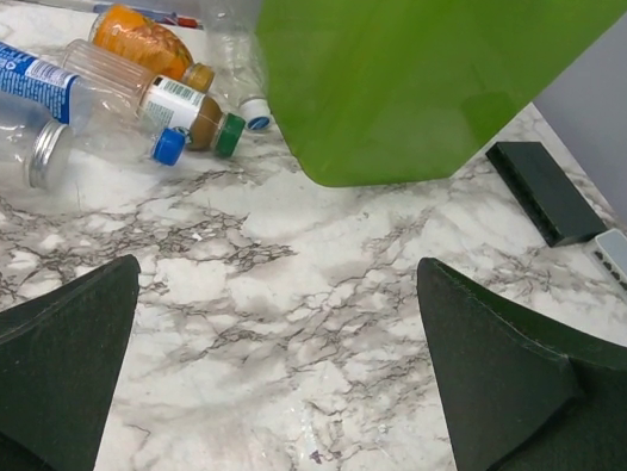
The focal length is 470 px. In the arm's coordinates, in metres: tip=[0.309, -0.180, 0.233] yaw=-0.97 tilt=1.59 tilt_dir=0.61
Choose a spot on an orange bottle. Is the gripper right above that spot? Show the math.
Orange bottle: pixel (120, 30)
Going straight down, the gripper lands at: (166, 442)
Error right in the image ≈ -0.116 m
Error up in the image ≈ 0.332 m
Image right, in the arm's axes = (cos(yaw), sin(yaw)) = (cos(-0.97), sin(-0.97)) = (0.565, -0.825)
Image up, in the arm's axes = (-sin(yaw), cos(yaw)) = (0.825, 0.565)
Move = error right × image right + error up × image up = -0.116 × (0.565, -0.825) + 0.332 × (0.825, 0.565) = (0.208, 0.283) m
Target = tip + move = (0.309, -0.180) + (0.208, 0.283) = (0.517, 0.103) m
Length of the move = √(0.208² + 0.283²) = 0.351 m
Lined up (within 0.02 m)? 0.351 ≥ 0.02, so no
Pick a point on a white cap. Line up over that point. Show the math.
White cap: pixel (255, 111)
Going straight down, the gripper lands at: (166, 442)
Error right in the image ≈ 0.028 m
Error up in the image ≈ 0.314 m
Image right, in the arm's axes = (cos(yaw), sin(yaw)) = (cos(-0.97), sin(-0.97)) = (0.565, -0.825)
Image up, in the arm's axes = (-sin(yaw), cos(yaw)) = (0.825, 0.565)
Move = error right × image right + error up × image up = 0.028 × (0.565, -0.825) + 0.314 × (0.825, 0.565) = (0.275, 0.154) m
Target = tip + move = (0.309, -0.180) + (0.275, 0.154) = (0.584, -0.026) m
Length of the move = √(0.275² + 0.154²) = 0.315 m
Lined up before moving (within 0.02 m)? 0.315 ≥ 0.02, so no
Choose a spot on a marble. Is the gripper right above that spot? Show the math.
Marble: pixel (277, 370)
Going straight down, the gripper lands at: (166, 442)
Error right in the image ≈ 0.073 m
Error up in the image ≈ 0.059 m
Image right, in the arm's axes = (cos(yaw), sin(yaw)) = (cos(-0.97), sin(-0.97)) = (0.565, -0.825)
Image up, in the arm's axes = (-sin(yaw), cos(yaw)) = (0.825, 0.565)
Move = error right × image right + error up × image up = 0.073 × (0.565, -0.825) + 0.059 × (0.825, 0.565) = (0.090, -0.027) m
Target = tip + move = (0.309, -0.180) + (0.090, -0.027) = (0.399, -0.207) m
Length of the move = √(0.090² + (-0.027)²) = 0.094 m
Lined up (within 0.02 m)? 0.094 ≥ 0.02, so no
